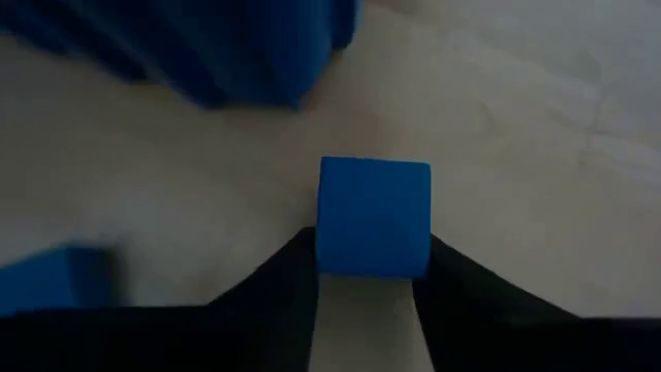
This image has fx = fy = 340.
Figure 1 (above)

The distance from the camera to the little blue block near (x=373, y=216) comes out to 3 inches.
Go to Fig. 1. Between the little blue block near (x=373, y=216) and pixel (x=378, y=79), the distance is 2 inches.
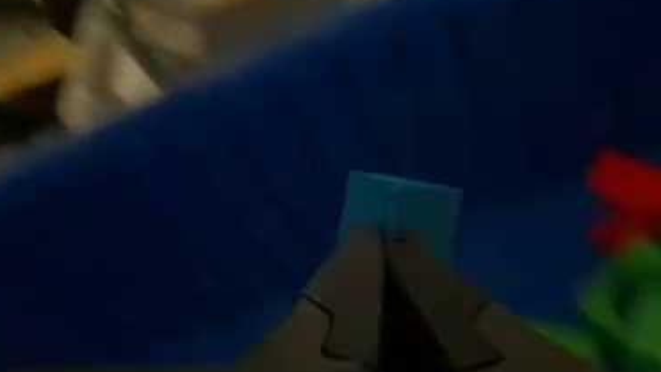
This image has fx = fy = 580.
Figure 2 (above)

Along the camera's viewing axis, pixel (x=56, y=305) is 15 inches out.
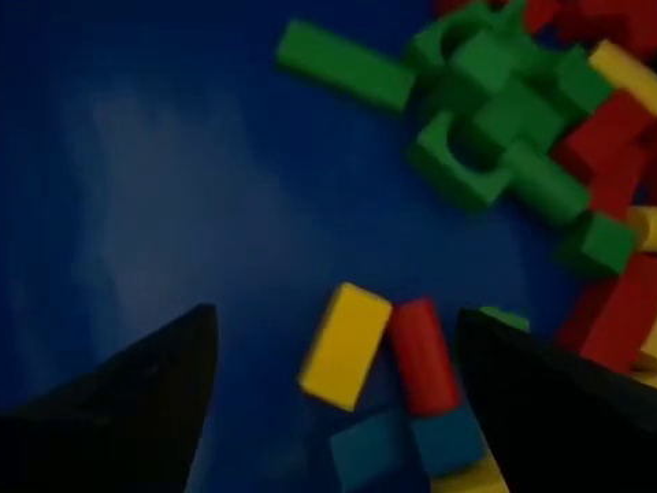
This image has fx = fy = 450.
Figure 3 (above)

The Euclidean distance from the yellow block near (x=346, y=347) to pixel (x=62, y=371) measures 6 inches.
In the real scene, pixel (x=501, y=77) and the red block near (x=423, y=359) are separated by 6 inches, point to point.
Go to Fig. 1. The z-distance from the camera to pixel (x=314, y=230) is 4 inches.
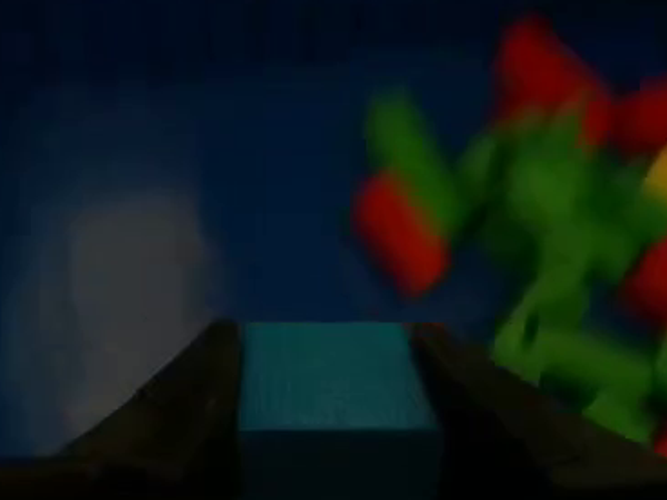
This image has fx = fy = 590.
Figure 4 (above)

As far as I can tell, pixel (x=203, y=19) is 14 inches from the camera.
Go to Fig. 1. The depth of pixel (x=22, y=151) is 5 inches.
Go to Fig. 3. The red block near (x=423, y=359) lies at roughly 9 inches from the camera.
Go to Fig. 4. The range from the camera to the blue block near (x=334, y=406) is 3 inches.
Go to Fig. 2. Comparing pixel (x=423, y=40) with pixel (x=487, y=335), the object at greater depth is pixel (x=423, y=40).
